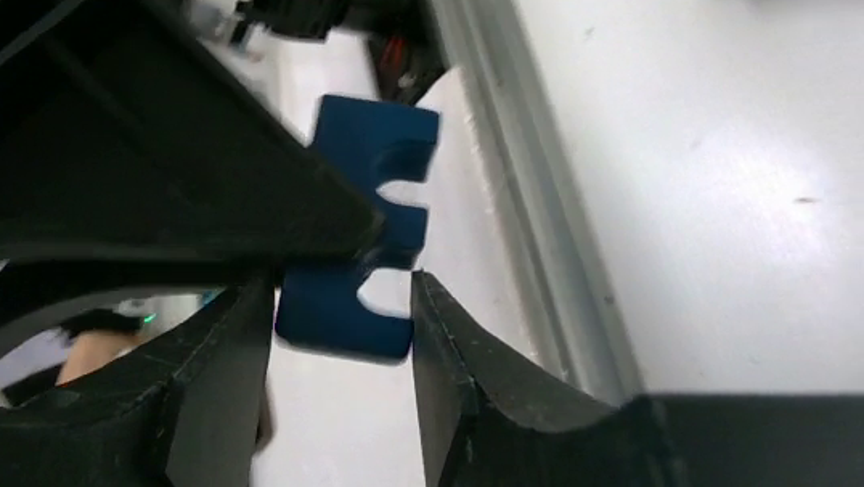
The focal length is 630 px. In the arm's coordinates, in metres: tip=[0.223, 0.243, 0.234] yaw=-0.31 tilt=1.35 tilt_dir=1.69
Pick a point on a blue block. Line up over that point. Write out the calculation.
Blue block: at (376, 143)
Spot straight below the gripper: (339, 283)
Gap right in the image: about 0.013 m
Gap up in the image: about 0.031 m
Image right, in the arm's axes = (cos(yaw), sin(yaw)) = (cos(-0.31), sin(-0.31)) = (0.952, -0.305)
Image up, in the arm's axes = (-sin(yaw), cos(yaw)) = (0.305, 0.952)
Move = gap right * image right + gap up * image up = 0.013 * (0.952, -0.305) + 0.031 * (0.305, 0.952) = (0.022, 0.026) m
New position = tip + move = (0.223, 0.243) + (0.022, 0.026) = (0.245, 0.269) m
Length of the move = sqrt(0.022^2 + 0.026^2) = 0.034 m
Already lined up (within 0.02 m)? 0.034 >= 0.02, so no
